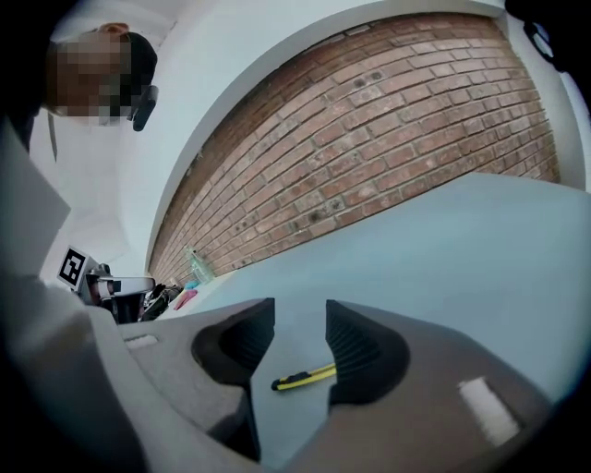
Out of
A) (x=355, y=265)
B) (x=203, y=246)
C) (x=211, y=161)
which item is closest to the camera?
(x=355, y=265)

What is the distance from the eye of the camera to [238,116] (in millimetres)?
476

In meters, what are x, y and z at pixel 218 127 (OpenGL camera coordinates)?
(-0.392, 0.505, -0.520)

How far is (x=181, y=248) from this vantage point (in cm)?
100.3

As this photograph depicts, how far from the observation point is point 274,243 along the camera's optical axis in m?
0.645

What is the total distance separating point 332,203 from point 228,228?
55.9 centimetres

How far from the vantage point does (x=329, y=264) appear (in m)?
0.339

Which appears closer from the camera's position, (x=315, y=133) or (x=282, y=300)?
(x=282, y=300)

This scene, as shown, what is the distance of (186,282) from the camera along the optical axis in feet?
4.035

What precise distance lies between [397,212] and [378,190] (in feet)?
0.341

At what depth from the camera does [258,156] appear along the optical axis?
0.521m

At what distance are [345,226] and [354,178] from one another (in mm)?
177

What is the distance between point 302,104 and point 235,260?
32.61 inches

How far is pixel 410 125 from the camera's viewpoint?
31.6 cm

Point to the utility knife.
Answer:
(302, 377)

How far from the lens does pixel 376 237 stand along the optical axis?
325 mm

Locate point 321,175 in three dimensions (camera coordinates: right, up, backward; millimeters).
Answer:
(75, 205, -476)

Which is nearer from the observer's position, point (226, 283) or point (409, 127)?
point (409, 127)
